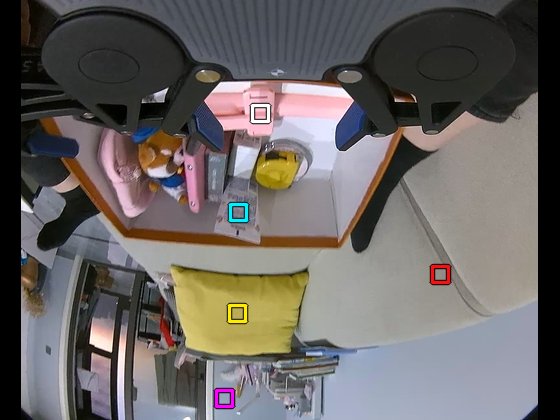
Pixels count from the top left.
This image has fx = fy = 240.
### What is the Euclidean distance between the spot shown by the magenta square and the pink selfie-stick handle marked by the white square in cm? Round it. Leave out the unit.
240

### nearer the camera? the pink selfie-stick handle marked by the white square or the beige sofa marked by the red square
pink selfie-stick handle

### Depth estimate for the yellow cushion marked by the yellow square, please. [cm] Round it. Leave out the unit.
74

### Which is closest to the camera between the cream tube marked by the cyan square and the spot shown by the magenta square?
cream tube marked by the cyan square

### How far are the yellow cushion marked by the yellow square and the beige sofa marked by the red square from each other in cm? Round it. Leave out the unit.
65

